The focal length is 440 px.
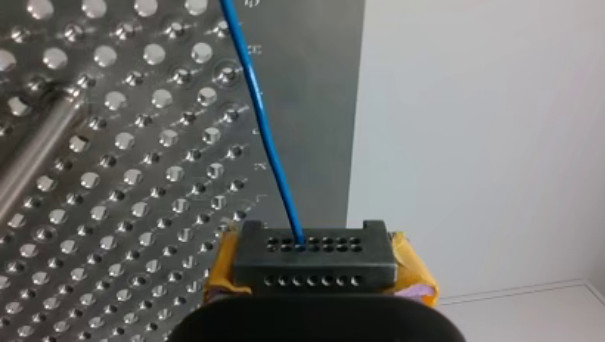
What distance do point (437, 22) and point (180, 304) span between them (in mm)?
766

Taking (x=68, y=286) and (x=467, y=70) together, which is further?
(x=467, y=70)

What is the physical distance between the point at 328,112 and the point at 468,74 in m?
0.80

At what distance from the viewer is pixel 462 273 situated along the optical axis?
4.243 feet

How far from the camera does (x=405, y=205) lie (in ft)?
3.64

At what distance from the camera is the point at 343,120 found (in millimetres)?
225

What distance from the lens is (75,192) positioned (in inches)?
8.74

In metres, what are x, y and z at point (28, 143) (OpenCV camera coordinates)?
(-0.097, -0.010, 0.159)

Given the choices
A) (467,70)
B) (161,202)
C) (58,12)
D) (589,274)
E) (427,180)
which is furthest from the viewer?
(589,274)

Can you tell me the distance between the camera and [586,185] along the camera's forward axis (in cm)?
117.8

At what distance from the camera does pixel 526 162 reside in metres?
1.09

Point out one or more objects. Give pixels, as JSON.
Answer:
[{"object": "blue cable", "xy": [264, 134]}]

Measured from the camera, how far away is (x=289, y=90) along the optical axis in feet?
0.70

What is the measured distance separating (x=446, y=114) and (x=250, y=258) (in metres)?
0.93

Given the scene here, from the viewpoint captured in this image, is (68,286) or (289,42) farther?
(68,286)

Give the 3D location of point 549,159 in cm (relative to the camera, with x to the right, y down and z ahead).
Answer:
(61.2, -2.7, 110.2)

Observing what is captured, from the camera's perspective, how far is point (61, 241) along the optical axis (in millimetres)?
235

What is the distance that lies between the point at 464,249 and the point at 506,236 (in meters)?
0.12
